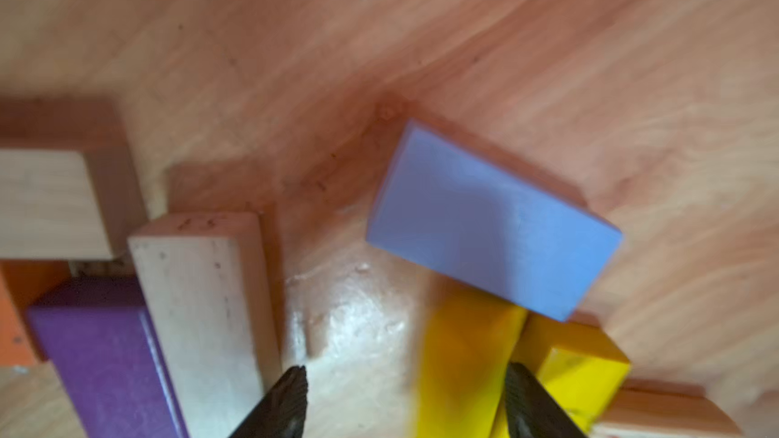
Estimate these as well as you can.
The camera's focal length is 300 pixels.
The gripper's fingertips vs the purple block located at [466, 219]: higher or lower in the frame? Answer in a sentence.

The gripper's fingertips are lower in the frame.

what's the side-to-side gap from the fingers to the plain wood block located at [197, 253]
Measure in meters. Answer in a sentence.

The horizontal offset in the image from the tool tip to the plain wood block located at [197, 253] is 0.051 meters left.

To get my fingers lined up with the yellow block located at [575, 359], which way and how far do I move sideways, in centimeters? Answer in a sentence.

For the fingers to line up with the yellow block located at [575, 359], the hand should shift 4.9 centimeters right.

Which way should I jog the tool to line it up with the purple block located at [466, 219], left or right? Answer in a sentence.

Measured against the claw, the purple block located at [466, 219] lies right.

